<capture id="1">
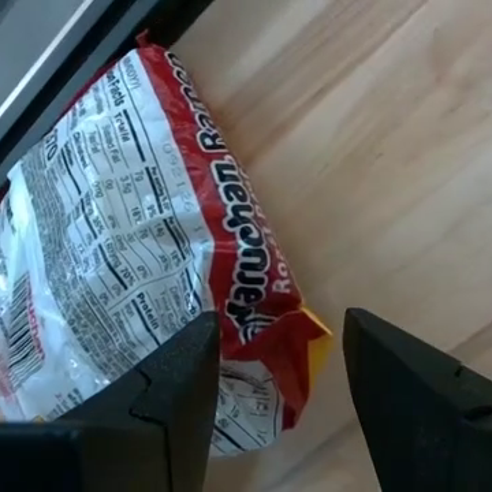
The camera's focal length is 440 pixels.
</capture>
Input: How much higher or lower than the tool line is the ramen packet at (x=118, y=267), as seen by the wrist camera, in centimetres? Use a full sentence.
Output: In end-effector coordinates, the vertical delta from the gripper's pointing axis to the ramen packet at (x=118, y=267) is 1 cm up.
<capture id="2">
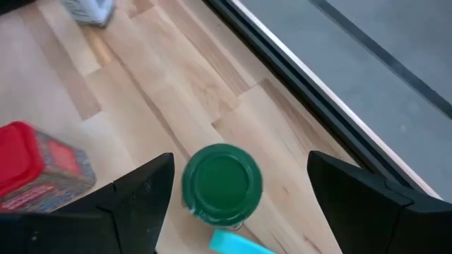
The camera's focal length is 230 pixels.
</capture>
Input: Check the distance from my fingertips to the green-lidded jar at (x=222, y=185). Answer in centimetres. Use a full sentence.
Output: The gap between the jaw tips and the green-lidded jar at (x=222, y=185) is about 2 cm.
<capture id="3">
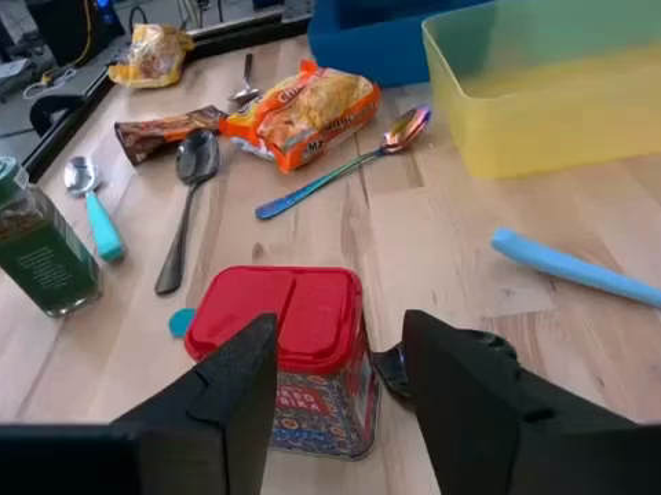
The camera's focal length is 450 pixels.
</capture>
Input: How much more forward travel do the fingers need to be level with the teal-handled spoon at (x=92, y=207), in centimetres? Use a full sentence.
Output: The remaining forward travel before the fingers are even with the teal-handled spoon at (x=92, y=207) is 30 cm.
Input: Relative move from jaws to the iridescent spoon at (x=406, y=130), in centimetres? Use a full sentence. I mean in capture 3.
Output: To land the fingertips on the iridescent spoon at (x=406, y=130), translate the gripper 8 cm to the right, 2 cm up and 29 cm forward.
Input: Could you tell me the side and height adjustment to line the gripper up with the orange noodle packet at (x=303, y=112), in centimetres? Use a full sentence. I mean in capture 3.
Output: The gripper is lined up with the orange noodle packet at (x=303, y=112) once it moves 1 cm to the left and 4 cm up.
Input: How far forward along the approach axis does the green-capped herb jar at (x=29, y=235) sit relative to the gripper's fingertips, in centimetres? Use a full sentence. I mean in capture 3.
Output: The along-axis distance from the fingertips to the green-capped herb jar at (x=29, y=235) works out to 17 cm.
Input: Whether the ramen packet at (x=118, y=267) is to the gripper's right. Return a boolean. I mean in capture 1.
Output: false
